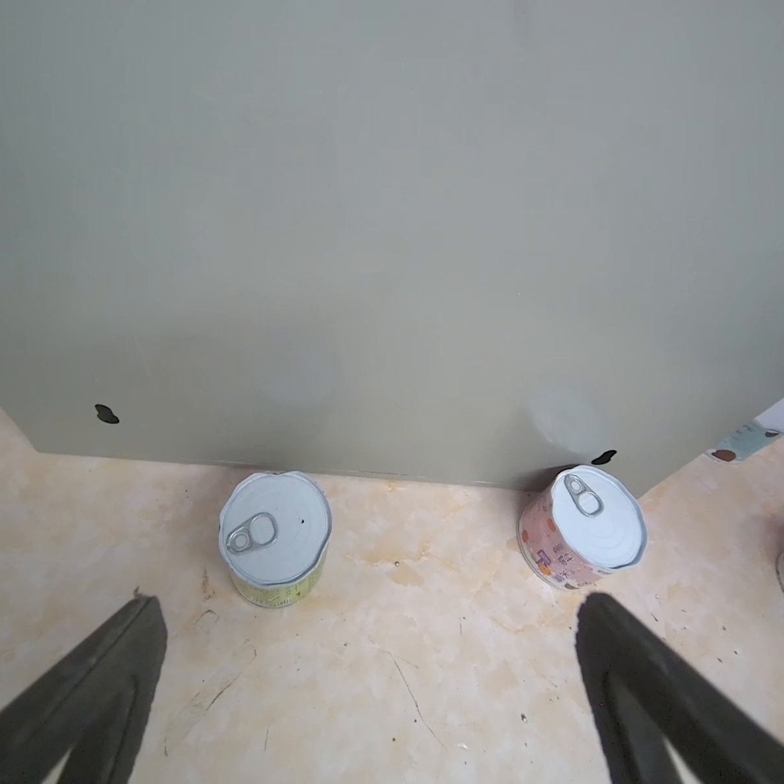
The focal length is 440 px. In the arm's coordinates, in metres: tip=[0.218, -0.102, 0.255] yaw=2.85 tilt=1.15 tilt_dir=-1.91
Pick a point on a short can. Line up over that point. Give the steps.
Short can: pixel (277, 515)
Going straight down, the gripper lands at: (319, 712)
Offset right in the picture: about -0.036 m
Offset up in the picture: about 0.097 m
Picture right, in the arm's axes = (cos(yaw), sin(yaw)) = (cos(2.85), sin(2.85)) = (-0.958, 0.287)
Picture up, in the arm's axes = (-sin(yaw), cos(yaw)) = (-0.287, -0.958)
Move = offset right * picture right + offset up * picture up = -0.036 * (-0.958, 0.287) + 0.097 * (-0.287, -0.958) = (0.007, -0.103) m
New position = tip + move = (0.218, -0.102) + (0.007, -0.103) = (0.225, -0.205) m
Distance to move = sqrt(0.007^2 + (-0.103)^2) = 0.103 m
Already lined up (within 0.02 m)? 0.103 >= 0.02, so no
